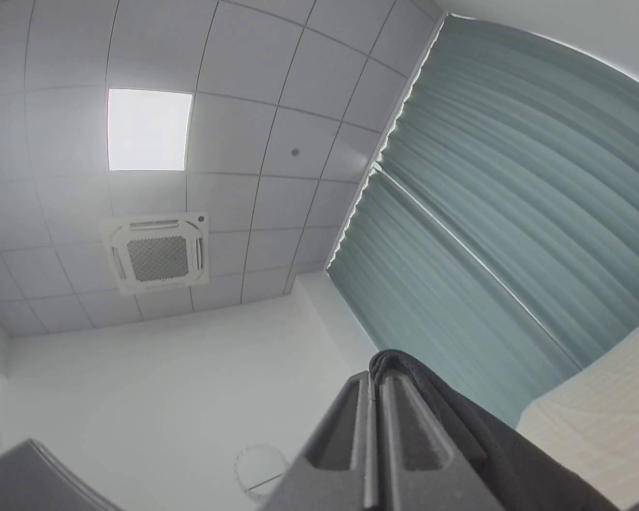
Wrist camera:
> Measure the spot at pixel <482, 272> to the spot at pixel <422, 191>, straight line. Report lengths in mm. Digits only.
891
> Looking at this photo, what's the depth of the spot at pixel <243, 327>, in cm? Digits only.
288.3
